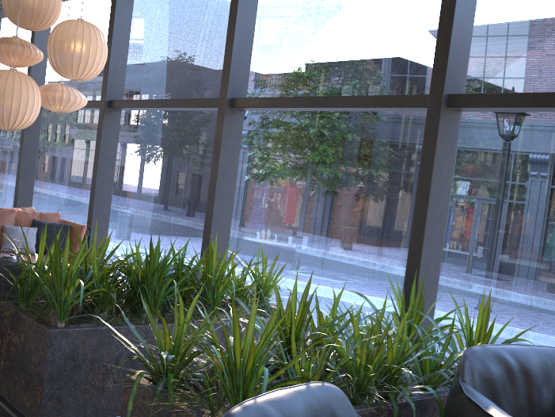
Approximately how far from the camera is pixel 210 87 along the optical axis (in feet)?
20.0

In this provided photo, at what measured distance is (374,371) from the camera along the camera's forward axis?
3147mm

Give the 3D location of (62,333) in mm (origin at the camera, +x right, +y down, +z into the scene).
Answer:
(-1091, 634, 3544)

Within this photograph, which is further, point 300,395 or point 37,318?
point 37,318

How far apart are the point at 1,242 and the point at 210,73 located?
9.12 feet

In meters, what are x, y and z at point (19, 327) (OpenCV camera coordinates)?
(-1.40, 0.64, 3.79)

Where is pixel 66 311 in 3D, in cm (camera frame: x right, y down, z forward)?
(-109, 53, 359)

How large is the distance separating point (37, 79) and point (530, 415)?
7.41 m

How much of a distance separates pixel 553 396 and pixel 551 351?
0.66ft

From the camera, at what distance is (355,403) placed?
2.88 metres

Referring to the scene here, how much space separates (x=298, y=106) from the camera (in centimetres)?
500

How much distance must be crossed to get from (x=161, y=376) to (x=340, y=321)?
3.20 feet

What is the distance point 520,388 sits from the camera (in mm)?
3078

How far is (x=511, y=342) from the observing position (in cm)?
347

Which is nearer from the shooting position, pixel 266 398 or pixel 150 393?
pixel 266 398

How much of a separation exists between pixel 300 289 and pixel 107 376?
5.74ft

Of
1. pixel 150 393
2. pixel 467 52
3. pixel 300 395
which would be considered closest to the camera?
pixel 300 395

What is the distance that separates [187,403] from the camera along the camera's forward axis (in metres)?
2.50

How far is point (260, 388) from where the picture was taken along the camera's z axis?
2605mm

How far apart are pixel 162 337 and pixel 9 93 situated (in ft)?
10.3

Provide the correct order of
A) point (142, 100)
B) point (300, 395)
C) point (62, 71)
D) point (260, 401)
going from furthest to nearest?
point (142, 100), point (62, 71), point (300, 395), point (260, 401)

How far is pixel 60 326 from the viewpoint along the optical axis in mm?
3601

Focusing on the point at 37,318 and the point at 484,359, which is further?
the point at 37,318
